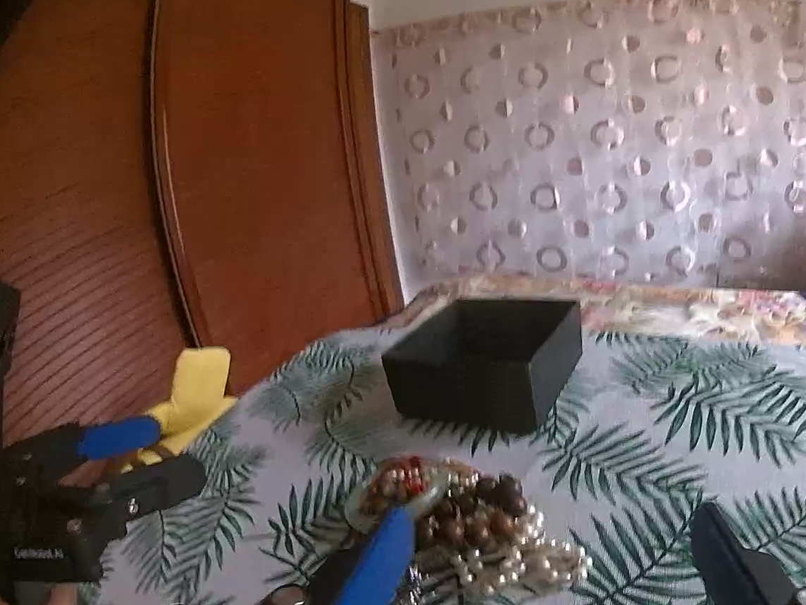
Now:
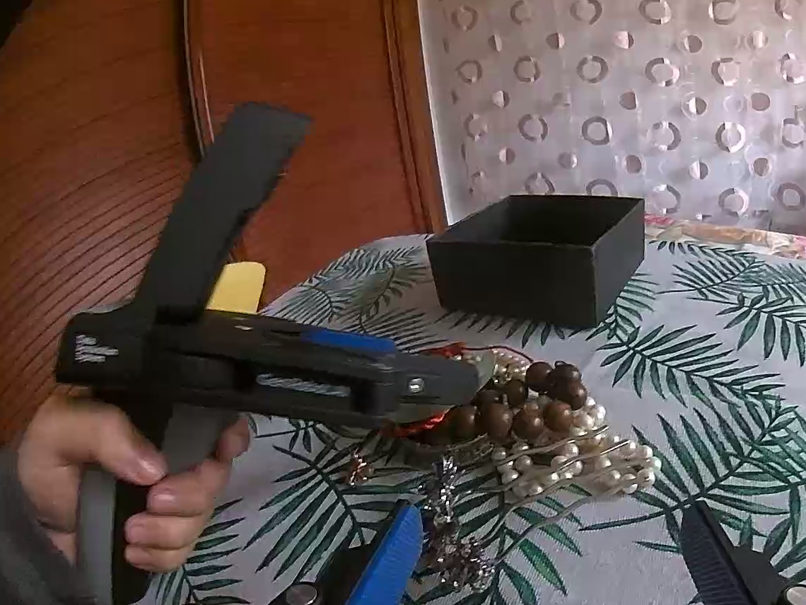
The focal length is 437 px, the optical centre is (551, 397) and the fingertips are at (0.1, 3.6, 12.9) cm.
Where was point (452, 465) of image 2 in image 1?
[417, 573]
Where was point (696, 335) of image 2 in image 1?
[627, 434]
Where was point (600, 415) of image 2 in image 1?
[539, 522]
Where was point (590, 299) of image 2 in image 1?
[530, 411]
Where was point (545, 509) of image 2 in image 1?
out of view
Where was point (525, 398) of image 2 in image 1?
[475, 508]
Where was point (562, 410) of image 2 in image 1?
[506, 520]
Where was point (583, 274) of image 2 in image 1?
[522, 389]
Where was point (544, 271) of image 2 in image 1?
[487, 386]
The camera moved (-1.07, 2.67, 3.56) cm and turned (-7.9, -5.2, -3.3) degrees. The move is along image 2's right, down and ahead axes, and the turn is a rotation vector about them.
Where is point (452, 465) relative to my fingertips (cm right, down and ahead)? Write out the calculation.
Match in image 1: (417, 573)
Lens distortion: too large to triangulate
Depth: about 17.5 cm
Right of the camera: about -4.1 cm
Down from the camera: about 2.8 cm
From the fingertips = (right, down, depth) - fingertips = (-4.1, 2.8, 17.5) - (0.1, 3.6, 12.9) = (-4.2, -0.8, 4.6) cm
Between the fingers? no
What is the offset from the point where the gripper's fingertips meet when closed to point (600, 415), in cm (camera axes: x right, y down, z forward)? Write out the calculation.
Match in image 1: (539, 522)
Lens distortion: too large to triangulate
Depth: about 20.1 cm
Right of the camera = (x - centre x) * depth / focal length = (600 - 551) * 20.1 / 437 = 2.3 cm
Down from the camera = (y - centre y) * depth / focal length = (415 - 397) * 20.1 / 437 = 0.8 cm
From the fingertips = (right, down, depth) - fingertips = (2.3, 0.8, 20.1) - (0.1, 3.6, 12.9) = (2.2, -2.8, 7.2) cm
Between the fingers? no
